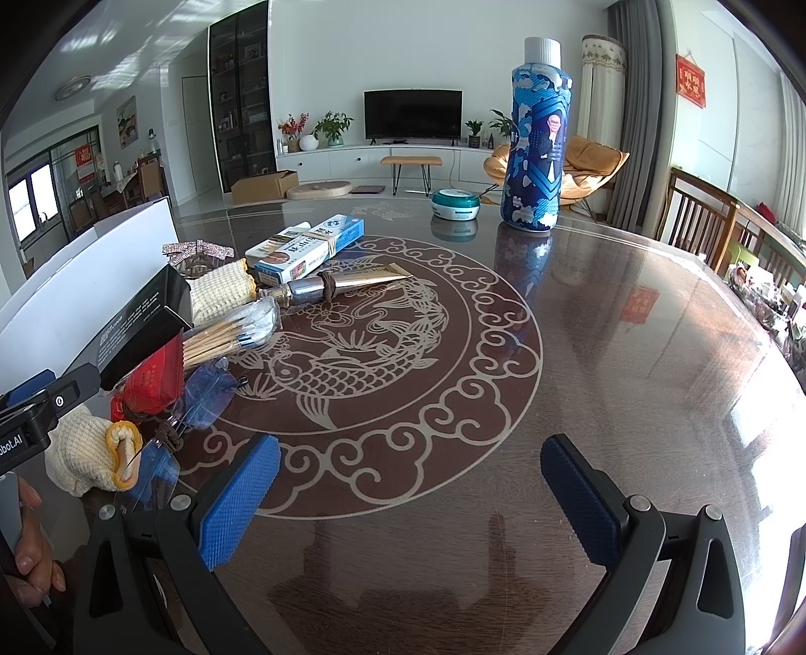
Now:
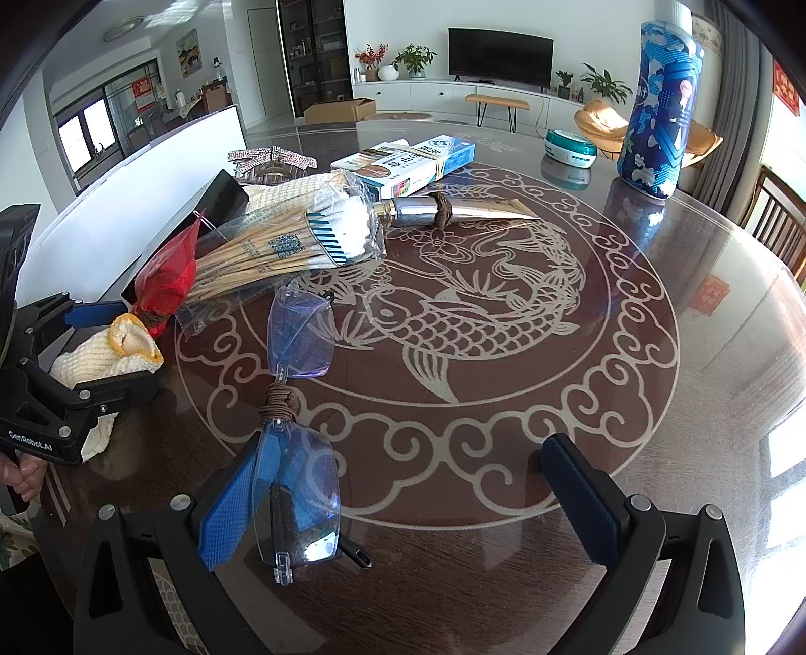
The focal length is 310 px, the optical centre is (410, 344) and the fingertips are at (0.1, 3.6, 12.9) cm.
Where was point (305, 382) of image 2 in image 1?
[230, 427]
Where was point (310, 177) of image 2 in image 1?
[228, 266]
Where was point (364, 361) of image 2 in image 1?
[269, 408]
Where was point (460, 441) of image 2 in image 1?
[339, 455]
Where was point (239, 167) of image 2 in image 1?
[171, 259]
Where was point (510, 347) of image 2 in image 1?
[376, 384]
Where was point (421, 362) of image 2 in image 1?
[310, 404]
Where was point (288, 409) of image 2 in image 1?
[219, 448]
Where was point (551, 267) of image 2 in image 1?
[418, 317]
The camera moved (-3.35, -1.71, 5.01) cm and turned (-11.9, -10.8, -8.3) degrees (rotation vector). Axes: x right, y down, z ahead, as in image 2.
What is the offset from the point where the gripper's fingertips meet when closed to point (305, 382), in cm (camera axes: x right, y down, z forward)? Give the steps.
Same point in image 1: (230, 427)
Lens distortion: too large to triangulate
Depth: about 13.7 cm
Right of the camera: about -4.8 cm
Down from the camera: about 1.8 cm
From the fingertips = (right, down, depth) - fingertips = (-4.8, 1.8, 13.7) - (0.1, 3.6, 12.9) = (-4.9, -1.8, 0.8) cm
Between the fingers? maybe
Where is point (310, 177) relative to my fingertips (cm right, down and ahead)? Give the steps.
Same point in image 1: (228, 266)
Lens distortion: too large to triangulate
Depth: about 19.0 cm
Right of the camera: about -7.1 cm
Down from the camera: about -11.9 cm
From the fingertips = (right, down, depth) - fingertips = (-7.1, -11.9, 19.0) - (0.1, 3.6, 12.9) = (-7.2, -15.5, 6.1) cm
Between the fingers? no
